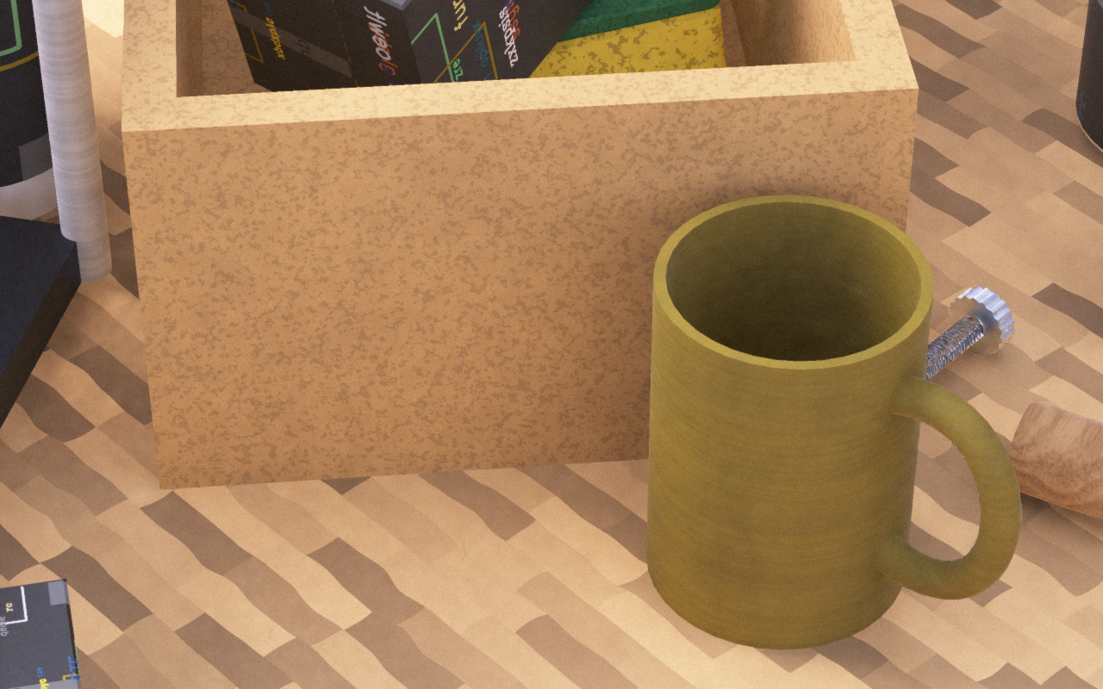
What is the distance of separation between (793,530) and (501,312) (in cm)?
10.2

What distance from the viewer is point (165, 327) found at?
0.83 meters

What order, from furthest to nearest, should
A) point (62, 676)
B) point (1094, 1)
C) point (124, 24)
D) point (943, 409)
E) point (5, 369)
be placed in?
1. point (1094, 1)
2. point (5, 369)
3. point (124, 24)
4. point (943, 409)
5. point (62, 676)

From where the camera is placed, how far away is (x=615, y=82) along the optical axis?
2.628 ft

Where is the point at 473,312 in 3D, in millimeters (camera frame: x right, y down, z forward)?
(-20, -8, 832)

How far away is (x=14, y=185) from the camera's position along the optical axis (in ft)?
3.10

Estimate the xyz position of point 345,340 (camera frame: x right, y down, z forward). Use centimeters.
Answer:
(-5.4, -0.1, 83.4)

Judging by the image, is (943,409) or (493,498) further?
(493,498)

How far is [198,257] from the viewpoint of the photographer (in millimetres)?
812

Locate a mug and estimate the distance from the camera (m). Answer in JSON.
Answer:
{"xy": [803, 441], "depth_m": 0.769}

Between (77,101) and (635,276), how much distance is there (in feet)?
0.57

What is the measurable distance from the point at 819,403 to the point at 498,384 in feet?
0.39

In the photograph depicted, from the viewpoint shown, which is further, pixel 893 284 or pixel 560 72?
pixel 560 72

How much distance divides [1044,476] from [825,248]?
91mm

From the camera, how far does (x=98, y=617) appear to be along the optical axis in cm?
82.4

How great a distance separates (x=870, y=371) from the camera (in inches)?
29.93

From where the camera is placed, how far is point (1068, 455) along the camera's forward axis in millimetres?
838

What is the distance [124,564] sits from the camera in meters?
0.84
